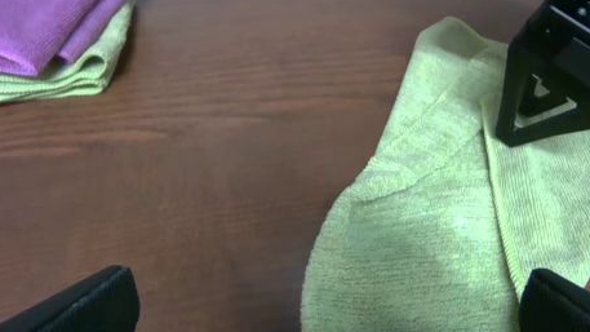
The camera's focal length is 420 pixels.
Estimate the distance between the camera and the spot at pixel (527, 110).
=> 26.5 centimeters
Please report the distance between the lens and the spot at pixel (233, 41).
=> 38.9 centimeters
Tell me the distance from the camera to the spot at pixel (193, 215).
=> 27.0 centimeters
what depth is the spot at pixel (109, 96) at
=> 34.9 centimeters
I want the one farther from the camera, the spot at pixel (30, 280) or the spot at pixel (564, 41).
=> the spot at pixel (30, 280)
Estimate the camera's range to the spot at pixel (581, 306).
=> 7.2 centimeters
